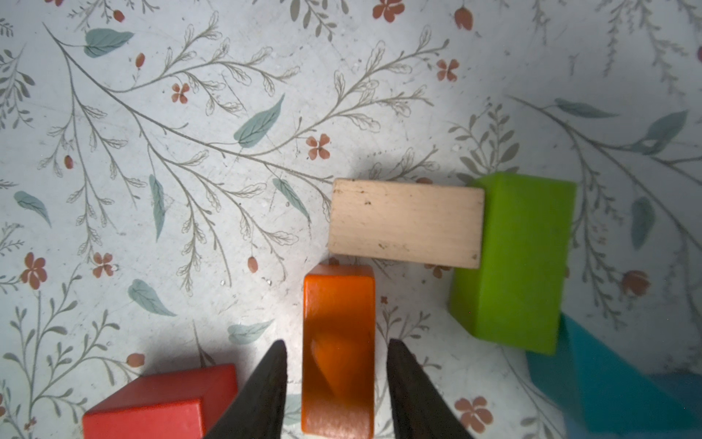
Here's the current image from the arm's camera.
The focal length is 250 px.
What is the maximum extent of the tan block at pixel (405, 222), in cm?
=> Looks like 6 cm.
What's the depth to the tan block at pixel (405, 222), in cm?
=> Roughly 10 cm from the viewpoint.
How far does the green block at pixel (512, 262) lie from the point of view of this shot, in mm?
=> Maybe 92 mm.
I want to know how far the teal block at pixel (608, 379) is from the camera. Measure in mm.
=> Looks like 87 mm.
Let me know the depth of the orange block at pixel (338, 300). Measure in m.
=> The camera is 0.10 m from the orange block at pixel (338, 300).
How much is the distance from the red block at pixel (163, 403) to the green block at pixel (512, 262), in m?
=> The distance is about 0.15 m.
